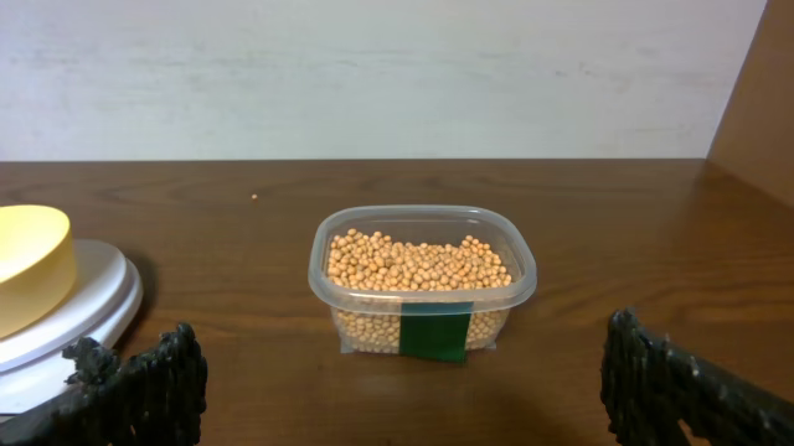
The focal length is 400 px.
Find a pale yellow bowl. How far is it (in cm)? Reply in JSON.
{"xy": [37, 253], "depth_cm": 27.0}
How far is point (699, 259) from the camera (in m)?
0.414
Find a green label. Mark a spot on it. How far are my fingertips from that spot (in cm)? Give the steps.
Where the fingertips would meet: pixel (392, 368), depth: about 9.5 cm
Green label: pixel (431, 333), depth: about 27.7 cm
Ahead = object depth - fingertip depth = 27.7 - 9.5 = 18.2 cm
Right of the fingertips: about 2.6 cm
Down from the fingertips: about 4.3 cm
Distance = sqrt(ahead^2 + right^2 + down^2) = sqrt(18.2^2 + 2.6^2 + 4.3^2) = 18.9 cm
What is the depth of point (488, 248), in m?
0.335
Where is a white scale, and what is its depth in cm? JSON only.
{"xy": [94, 314], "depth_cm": 28.6}
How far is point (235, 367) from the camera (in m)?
0.293
